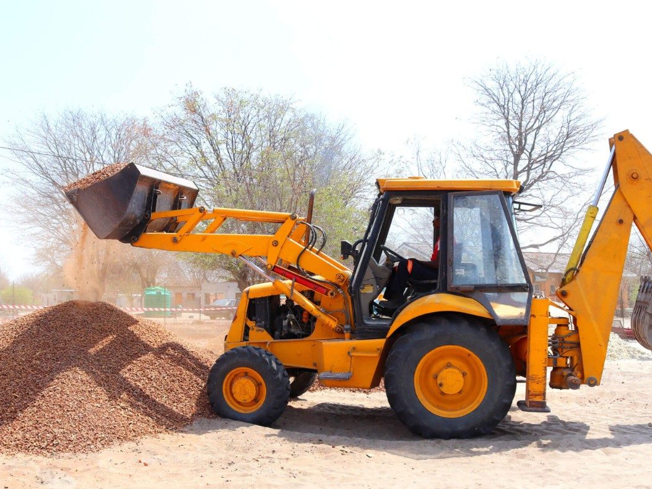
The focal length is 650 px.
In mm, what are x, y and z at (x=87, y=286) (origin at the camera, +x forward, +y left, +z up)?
(9467, 3424, -611)

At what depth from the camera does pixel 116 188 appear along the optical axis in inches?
289

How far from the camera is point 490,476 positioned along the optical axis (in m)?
5.22

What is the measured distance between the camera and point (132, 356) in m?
7.62

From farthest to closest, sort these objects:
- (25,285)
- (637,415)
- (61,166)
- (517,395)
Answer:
(25,285), (61,166), (517,395), (637,415)

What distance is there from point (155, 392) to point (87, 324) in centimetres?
144

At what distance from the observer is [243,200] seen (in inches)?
729

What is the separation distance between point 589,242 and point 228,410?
4.35 meters

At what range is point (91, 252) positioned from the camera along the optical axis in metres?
9.44

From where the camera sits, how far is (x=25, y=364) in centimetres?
711

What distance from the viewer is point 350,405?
28.2 feet

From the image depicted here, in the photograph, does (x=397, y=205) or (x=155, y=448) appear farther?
(x=397, y=205)

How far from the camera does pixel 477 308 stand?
6.47 metres

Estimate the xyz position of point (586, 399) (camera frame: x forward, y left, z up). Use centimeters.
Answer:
(881, -359, -214)

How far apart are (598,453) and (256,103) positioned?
54.7 feet

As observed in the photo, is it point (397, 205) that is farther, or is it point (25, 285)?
point (25, 285)

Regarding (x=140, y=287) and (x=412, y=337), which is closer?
(x=412, y=337)

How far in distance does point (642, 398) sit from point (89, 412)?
7152 mm

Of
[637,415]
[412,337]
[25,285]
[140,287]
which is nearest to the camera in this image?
[412,337]

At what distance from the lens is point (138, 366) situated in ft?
24.5

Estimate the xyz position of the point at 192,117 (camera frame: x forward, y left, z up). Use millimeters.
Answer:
(20797, 4197, 4015)

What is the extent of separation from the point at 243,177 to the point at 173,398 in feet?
41.7

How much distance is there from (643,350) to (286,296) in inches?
469
